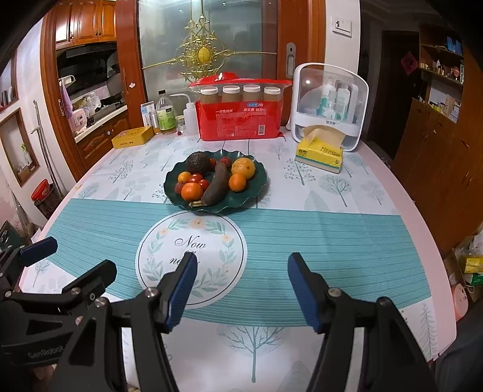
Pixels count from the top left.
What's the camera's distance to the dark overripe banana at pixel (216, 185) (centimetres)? Estimated at 37.7 centimetres.
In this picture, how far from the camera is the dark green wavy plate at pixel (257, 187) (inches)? It's 15.5 inches away.
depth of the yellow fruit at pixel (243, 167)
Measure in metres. 0.402 metres from the camera.
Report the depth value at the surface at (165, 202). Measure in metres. Depth: 0.390 metres.
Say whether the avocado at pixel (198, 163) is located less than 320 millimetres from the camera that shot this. no
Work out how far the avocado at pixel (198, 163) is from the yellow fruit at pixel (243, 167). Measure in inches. roughly 4.2 inches
